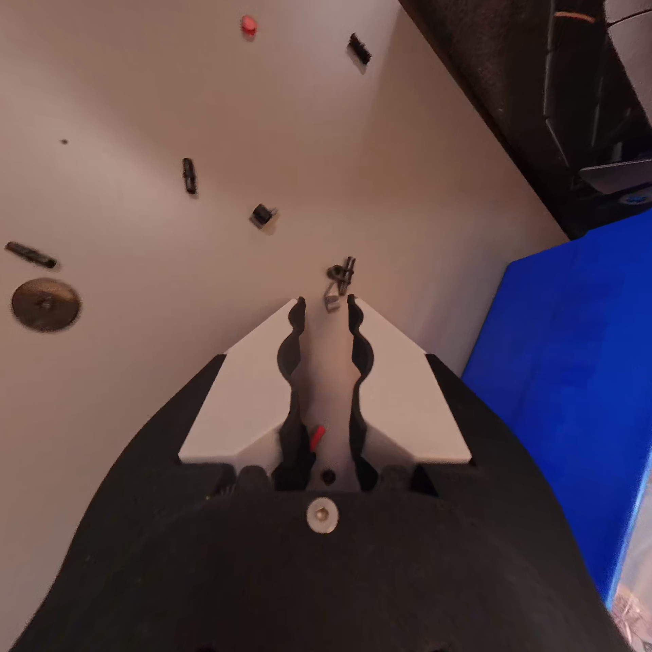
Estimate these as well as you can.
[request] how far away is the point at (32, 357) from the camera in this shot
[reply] 12.5 centimetres
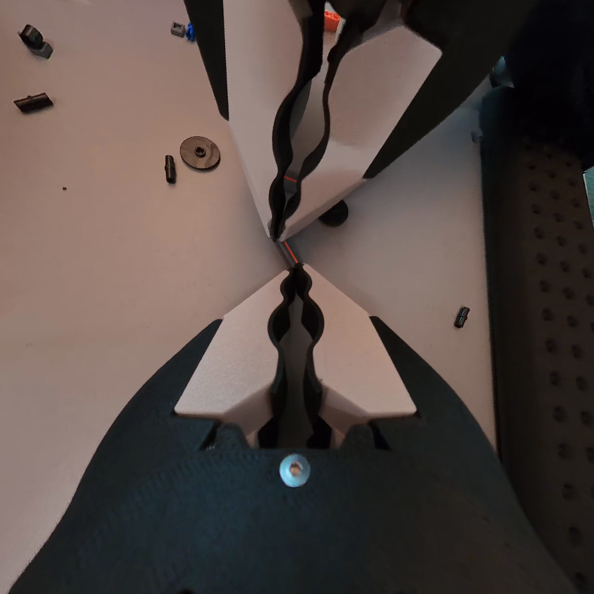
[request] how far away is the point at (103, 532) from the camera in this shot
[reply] 4.1 centimetres
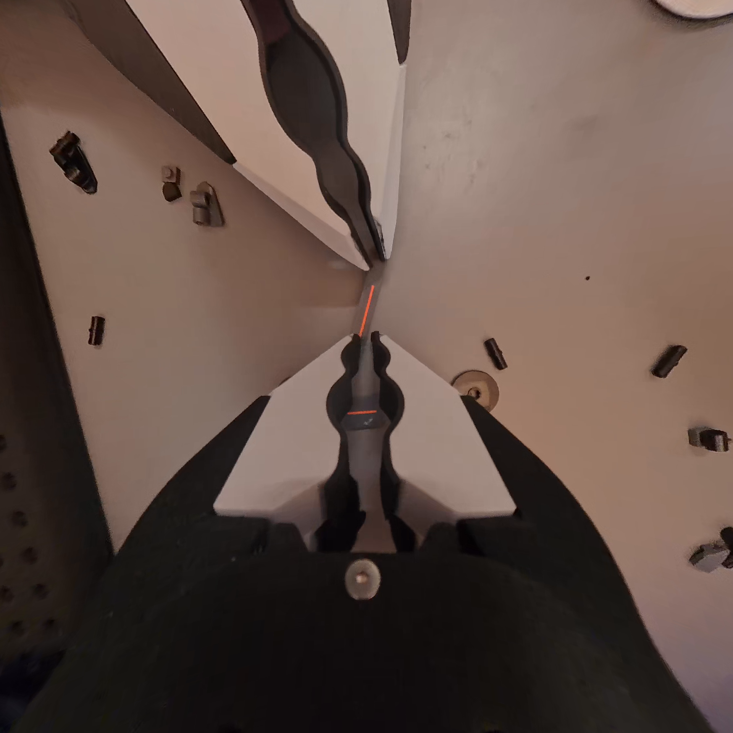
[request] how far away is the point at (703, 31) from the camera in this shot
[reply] 13.3 centimetres
